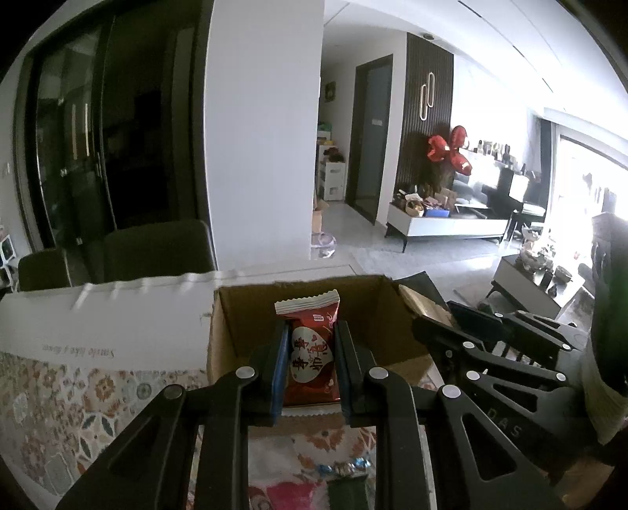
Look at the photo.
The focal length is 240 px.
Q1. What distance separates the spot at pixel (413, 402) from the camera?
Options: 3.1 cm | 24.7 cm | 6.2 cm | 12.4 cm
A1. 6.2 cm

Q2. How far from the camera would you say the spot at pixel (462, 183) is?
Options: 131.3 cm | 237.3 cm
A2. 237.3 cm

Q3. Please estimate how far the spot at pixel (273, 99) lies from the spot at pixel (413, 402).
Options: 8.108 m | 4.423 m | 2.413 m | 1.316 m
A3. 1.316 m

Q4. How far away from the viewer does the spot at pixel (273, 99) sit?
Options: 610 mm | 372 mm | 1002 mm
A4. 1002 mm

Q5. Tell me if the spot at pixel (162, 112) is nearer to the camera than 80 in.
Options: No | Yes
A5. Yes

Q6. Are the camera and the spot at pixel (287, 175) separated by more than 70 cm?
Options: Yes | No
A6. Yes

